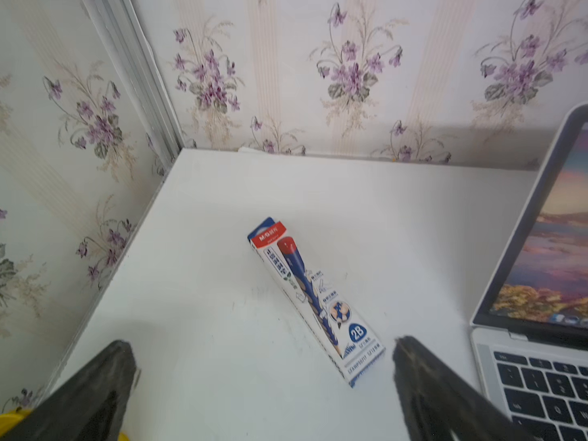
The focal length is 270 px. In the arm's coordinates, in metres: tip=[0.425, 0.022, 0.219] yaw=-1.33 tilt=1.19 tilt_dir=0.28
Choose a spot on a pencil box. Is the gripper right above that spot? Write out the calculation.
Pencil box: at (315, 301)
Spot straight below the gripper: (287, 414)
Offset right in the image: about 0.038 m
Offset up in the image: about 0.092 m
Image right, in the arm's axes = (cos(yaw), sin(yaw)) = (cos(-1.33), sin(-1.33)) = (0.238, -0.971)
Image up, in the arm's axes = (-sin(yaw), cos(yaw)) = (0.971, 0.238)
Move = offset right * image right + offset up * image up = 0.038 * (0.238, -0.971) + 0.092 * (0.971, 0.238) = (0.098, -0.015) m
New position = tip + move = (0.425, 0.022) + (0.098, -0.015) = (0.523, 0.007) m
Distance to move = sqrt(0.098^2 + (-0.015)^2) = 0.099 m
Lined up (within 0.02 m)? 0.099 >= 0.02, so no
